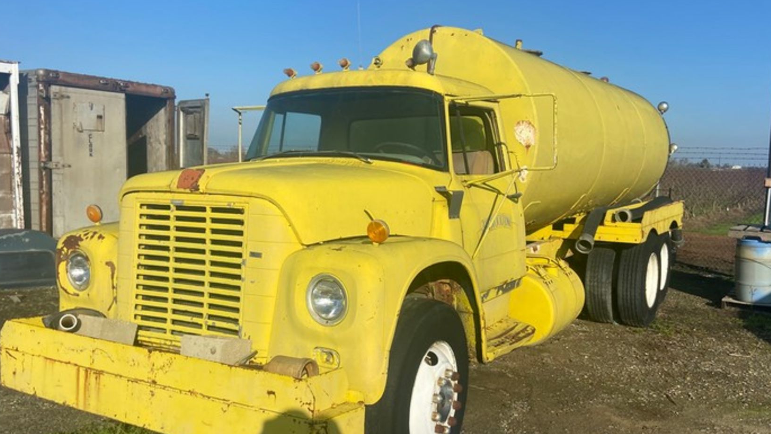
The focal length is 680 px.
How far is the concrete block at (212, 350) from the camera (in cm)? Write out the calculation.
Edges: (180, 347), (253, 352)
Actual span ≈ 36.4 cm
Span in the image = √((253 − 180)² + (352 − 347)²) = 73 px
Depth = focal length × actual span / span in the image = 680 × 36.4 / 73 = 339.1 cm
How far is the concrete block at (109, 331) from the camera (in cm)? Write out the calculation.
Edges: (80, 323), (136, 334)
Actual span ≈ 31.4 cm
Span in the image = √((136 − 80)² + (334 − 323)²) = 57 px
Depth = focal length × actual span / span in the image = 680 × 31.4 / 57 = 374.6 cm
